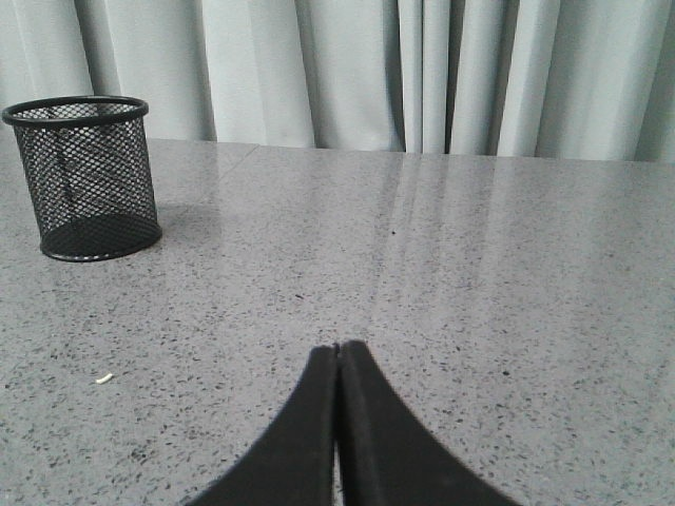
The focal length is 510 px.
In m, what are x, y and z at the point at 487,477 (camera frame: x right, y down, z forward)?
(0.056, 0.090, 0.199)

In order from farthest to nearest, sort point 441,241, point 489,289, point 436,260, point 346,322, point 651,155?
1. point 651,155
2. point 441,241
3. point 436,260
4. point 489,289
5. point 346,322

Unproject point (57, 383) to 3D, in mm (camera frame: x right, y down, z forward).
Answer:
(-133, 66, 243)

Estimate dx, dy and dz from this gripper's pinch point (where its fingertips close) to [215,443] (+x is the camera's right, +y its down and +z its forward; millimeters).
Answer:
(-52, 50, 95)

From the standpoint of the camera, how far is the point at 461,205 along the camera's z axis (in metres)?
0.469

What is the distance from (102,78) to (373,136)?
0.356 meters

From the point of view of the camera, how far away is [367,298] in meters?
0.316

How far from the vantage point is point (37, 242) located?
1.248ft

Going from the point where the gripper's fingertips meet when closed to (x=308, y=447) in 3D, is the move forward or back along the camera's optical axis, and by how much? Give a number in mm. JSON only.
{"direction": "back", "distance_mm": 44}

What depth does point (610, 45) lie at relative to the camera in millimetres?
584

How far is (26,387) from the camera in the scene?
0.788ft

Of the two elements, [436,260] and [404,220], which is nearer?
[436,260]

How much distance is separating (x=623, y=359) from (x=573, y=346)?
0.078ft

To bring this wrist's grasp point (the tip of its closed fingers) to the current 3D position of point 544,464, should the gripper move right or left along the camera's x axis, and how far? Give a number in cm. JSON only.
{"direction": "right", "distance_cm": 7.9}

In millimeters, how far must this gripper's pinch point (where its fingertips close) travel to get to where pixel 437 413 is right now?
127

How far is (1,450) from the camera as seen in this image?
0.207 m

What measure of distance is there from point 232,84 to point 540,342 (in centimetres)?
49.0

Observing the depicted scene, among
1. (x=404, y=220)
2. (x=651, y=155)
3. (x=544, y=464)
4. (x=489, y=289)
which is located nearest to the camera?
(x=544, y=464)

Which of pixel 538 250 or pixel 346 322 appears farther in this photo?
pixel 538 250

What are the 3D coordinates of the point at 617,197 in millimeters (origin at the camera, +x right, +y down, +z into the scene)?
(261, -42, 492)

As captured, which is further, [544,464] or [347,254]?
[347,254]

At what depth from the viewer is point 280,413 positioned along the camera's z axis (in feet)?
0.277

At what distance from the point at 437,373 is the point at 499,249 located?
0.527 ft

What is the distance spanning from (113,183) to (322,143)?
1.200ft

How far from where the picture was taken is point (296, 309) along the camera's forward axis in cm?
30.4

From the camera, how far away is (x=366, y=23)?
60.8 cm

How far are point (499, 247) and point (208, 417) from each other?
250 millimetres
